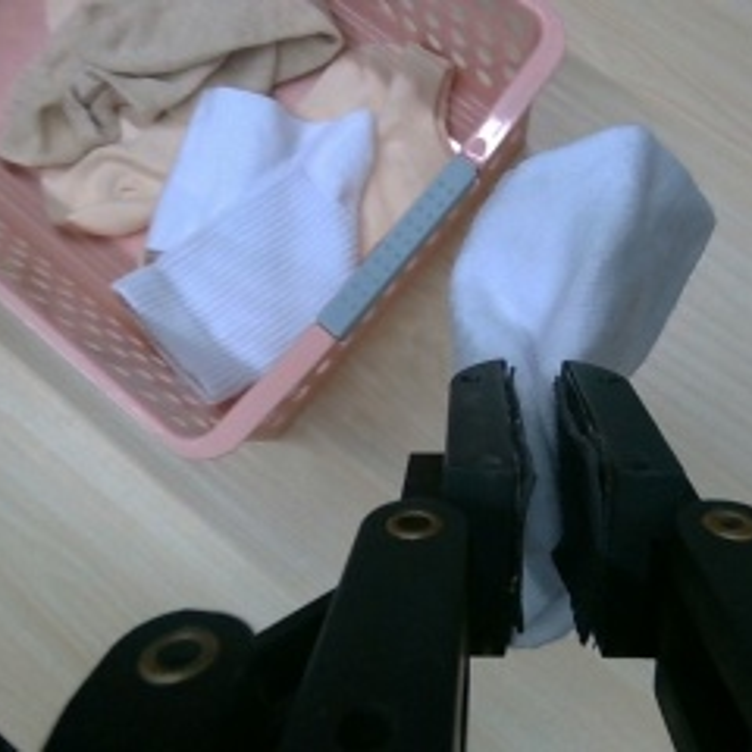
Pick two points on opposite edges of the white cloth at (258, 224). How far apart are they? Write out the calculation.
True size: about 13.2 cm
Endpoints: (188, 376), (305, 123)
Size in pixels = sqrt((305 - 188)^2 + (376 - 123)^2) = 279 px
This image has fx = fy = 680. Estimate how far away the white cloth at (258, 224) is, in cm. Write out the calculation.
Depth = focal length * true size / size in pixels = 680 * 13.2 / 279 = 32.2 cm
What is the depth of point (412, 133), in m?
0.321
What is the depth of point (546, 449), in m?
0.098
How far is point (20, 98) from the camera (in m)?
0.335
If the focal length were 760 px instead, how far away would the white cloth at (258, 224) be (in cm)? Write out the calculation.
Depth = focal length * true size / size in pixels = 760 * 13.2 / 279 = 36.0 cm
